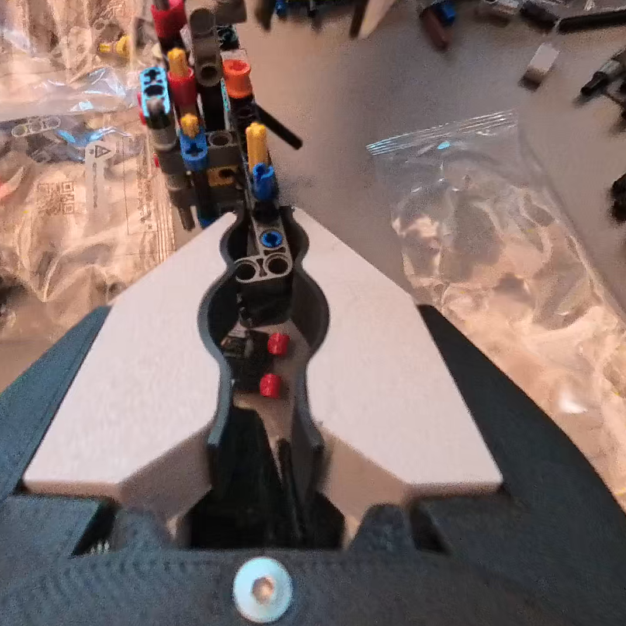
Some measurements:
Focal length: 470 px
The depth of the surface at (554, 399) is 163 mm.
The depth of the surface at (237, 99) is 125 mm.
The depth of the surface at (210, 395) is 76 mm.
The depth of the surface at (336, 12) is 215 mm.
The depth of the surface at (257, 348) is 184 mm.
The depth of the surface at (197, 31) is 114 mm.
